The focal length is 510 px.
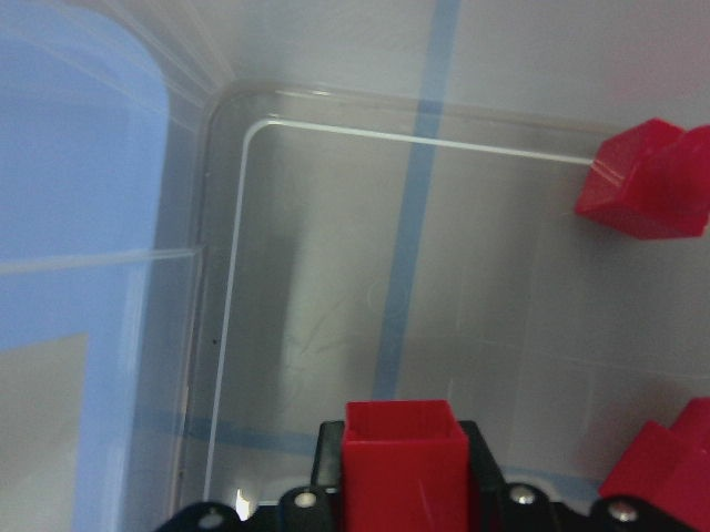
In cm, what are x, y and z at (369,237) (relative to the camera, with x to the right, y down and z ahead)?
(0.5, -1.3, 21.3)

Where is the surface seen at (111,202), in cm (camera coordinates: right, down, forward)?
(-7.7, -2.1, 16.1)

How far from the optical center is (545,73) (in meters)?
0.188

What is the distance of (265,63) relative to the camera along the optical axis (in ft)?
0.647

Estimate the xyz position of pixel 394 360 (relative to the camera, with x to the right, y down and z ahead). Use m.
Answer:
(0.015, 0.039, 0.215)

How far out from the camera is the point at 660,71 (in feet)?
0.595

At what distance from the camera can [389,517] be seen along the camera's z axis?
128 mm

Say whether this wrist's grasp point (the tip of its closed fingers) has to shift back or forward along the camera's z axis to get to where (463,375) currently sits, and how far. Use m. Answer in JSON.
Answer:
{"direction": "forward", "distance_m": 0.055}

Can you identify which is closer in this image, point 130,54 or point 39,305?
point 39,305

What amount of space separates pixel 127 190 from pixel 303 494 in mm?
113

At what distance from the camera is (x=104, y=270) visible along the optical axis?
162 millimetres

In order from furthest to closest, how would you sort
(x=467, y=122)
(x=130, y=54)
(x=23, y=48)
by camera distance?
(x=467, y=122) > (x=130, y=54) > (x=23, y=48)

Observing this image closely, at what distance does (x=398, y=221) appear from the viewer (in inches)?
8.36

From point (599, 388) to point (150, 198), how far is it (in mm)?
191

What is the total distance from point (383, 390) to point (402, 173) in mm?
91

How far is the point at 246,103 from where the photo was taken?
211 mm

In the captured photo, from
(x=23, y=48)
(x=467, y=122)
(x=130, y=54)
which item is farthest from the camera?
(x=467, y=122)

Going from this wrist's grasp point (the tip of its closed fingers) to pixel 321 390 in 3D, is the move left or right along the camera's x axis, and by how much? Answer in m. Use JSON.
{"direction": "left", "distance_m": 0.028}

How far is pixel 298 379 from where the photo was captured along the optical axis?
0.217 m

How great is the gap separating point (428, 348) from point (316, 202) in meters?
0.077

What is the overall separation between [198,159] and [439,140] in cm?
9.9

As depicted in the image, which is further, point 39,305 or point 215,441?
point 215,441

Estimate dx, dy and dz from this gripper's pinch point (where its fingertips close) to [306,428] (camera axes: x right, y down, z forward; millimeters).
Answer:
(-34, 10, 58)

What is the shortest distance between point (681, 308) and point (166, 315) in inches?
8.16

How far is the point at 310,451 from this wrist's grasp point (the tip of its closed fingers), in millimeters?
70

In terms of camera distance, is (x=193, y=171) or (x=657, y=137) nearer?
(x=657, y=137)

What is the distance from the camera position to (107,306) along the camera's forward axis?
6.52 inches
